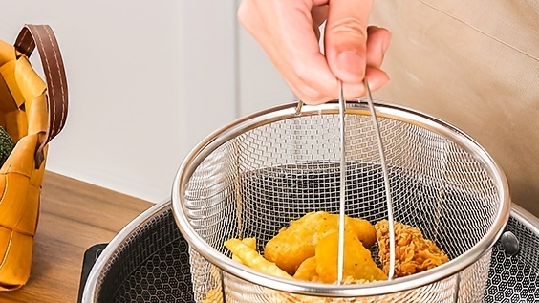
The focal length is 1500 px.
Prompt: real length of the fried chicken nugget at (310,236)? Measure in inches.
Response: 2.6 inches

